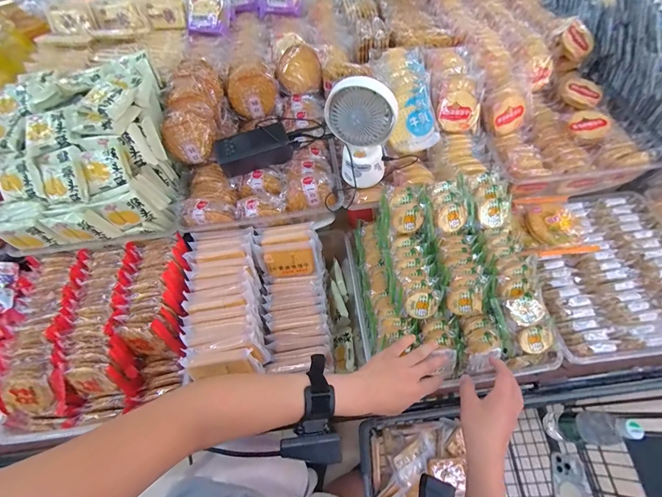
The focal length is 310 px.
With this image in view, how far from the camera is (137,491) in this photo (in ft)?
0.78

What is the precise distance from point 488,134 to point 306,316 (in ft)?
1.61

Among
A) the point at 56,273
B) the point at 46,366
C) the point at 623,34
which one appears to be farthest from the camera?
the point at 623,34

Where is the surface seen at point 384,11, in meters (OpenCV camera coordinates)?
(0.121, -0.542, 0.691)

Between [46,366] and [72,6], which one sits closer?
[46,366]

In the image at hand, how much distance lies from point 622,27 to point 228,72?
755 mm

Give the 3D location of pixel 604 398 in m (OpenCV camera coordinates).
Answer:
(0.608, 0.331, 0.688)

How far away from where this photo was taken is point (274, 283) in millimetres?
576

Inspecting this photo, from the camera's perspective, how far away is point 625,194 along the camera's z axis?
617 millimetres

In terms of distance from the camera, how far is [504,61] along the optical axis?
0.59 metres

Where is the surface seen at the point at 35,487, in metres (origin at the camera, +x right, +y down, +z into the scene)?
(-0.181, 0.146, 0.189)

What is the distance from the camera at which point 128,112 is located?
485mm

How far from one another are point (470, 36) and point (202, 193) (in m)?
0.61

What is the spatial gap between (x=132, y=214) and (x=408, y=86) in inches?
21.28

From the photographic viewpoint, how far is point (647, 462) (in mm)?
621

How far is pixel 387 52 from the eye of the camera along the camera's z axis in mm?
622

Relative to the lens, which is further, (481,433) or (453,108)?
(453,108)

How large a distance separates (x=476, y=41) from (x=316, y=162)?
1.344 ft

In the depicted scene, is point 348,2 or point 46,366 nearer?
point 46,366

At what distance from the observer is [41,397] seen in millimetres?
462

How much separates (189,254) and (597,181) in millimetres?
770

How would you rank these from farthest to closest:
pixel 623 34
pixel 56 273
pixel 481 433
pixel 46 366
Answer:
pixel 623 34
pixel 56 273
pixel 46 366
pixel 481 433

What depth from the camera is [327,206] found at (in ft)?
1.76
